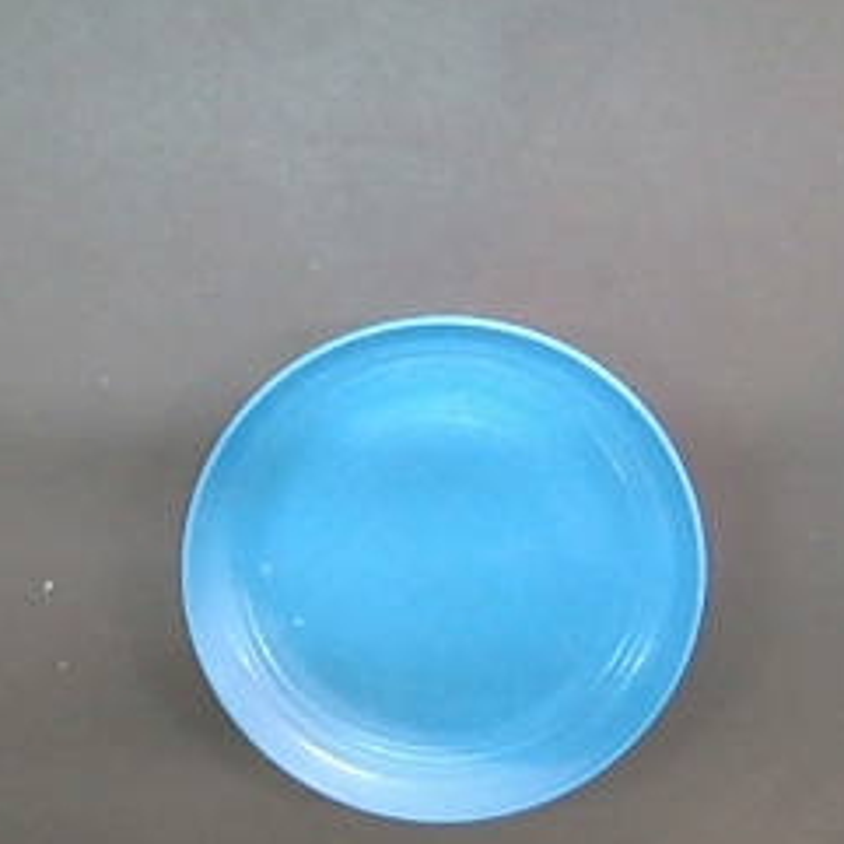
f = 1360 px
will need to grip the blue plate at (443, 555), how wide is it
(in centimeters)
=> 19.9 cm
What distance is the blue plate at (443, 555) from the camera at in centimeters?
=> 53.1 cm
